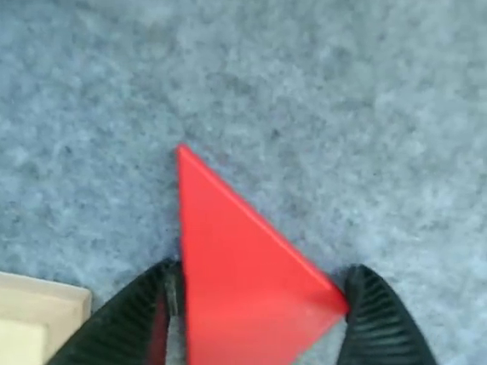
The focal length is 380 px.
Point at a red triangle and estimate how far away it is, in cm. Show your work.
Pixel: (260, 305)
Edge pixels: (184, 273), (314, 266)
Size in pixels = sqrt((314 - 184)^2 + (273 - 266)^2) = 130 px
Actual size: about 3.7 cm
Distance from the camera = focal length * actual size / size in pixels = 380 * 3.7 / 130 = 10.8 cm
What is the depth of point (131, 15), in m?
0.100
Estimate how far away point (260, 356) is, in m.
0.114
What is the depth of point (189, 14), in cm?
10.0
